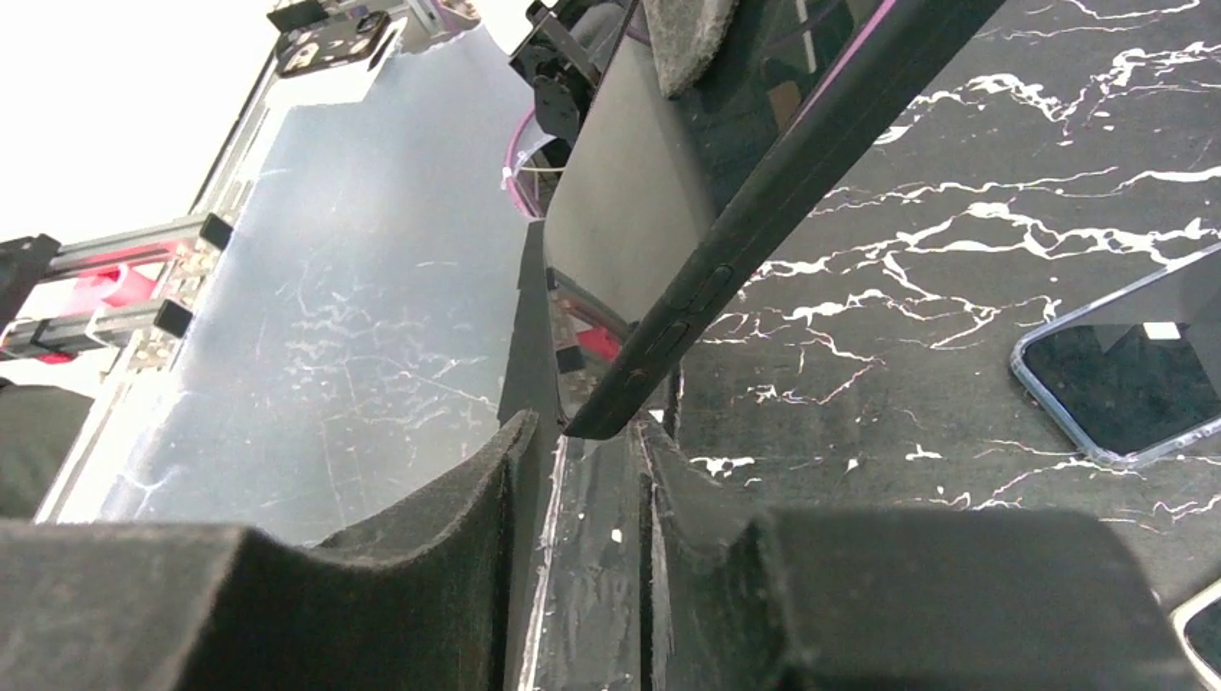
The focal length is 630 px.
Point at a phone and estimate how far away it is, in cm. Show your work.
Position in the image: (1116, 367)
Edges: (1110, 295), (1183, 449)
Size in pixels = √((1183 − 1110)² + (449 − 295)²) = 170 px
Real size ≈ 8.0 cm
Depth = focal length × real size ÷ size in pixels = 630 × 8.0 ÷ 170 = 29.6 cm
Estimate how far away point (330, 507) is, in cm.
44.0
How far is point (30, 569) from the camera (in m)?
0.032
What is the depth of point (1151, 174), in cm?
34.4
